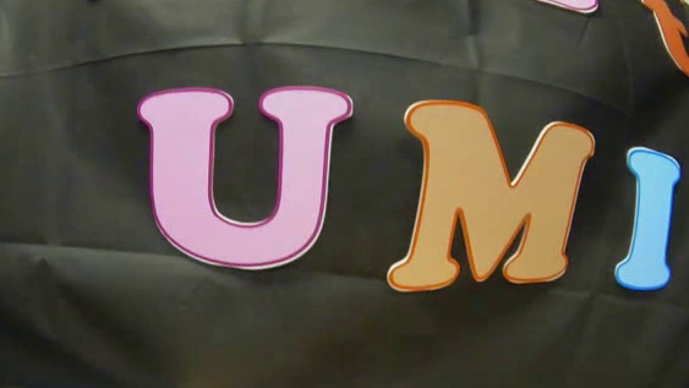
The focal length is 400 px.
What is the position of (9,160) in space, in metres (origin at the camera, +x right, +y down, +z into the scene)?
(-0.576, -0.105, 0.499)

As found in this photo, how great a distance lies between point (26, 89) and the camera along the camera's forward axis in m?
0.499

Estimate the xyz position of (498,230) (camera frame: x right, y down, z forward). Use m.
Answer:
(0.229, 0.050, 0.539)

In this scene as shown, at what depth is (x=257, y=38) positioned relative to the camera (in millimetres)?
527

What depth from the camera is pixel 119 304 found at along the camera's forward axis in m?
0.533

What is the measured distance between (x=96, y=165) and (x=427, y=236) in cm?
51.6

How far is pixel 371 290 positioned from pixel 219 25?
1.659 ft

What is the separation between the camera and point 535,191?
1.767 feet

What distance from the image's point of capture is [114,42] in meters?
0.513

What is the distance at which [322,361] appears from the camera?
55.1 cm

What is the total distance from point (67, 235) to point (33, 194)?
112 mm

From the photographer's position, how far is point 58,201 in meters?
0.515

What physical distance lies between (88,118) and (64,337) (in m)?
0.455

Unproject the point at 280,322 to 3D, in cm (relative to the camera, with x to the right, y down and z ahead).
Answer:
(-9.2, 21.8, 54.3)

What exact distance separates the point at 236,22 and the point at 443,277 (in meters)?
0.523

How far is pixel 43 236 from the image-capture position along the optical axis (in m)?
0.516

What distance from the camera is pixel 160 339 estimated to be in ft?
1.775

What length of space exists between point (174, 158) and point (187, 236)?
0.134 meters
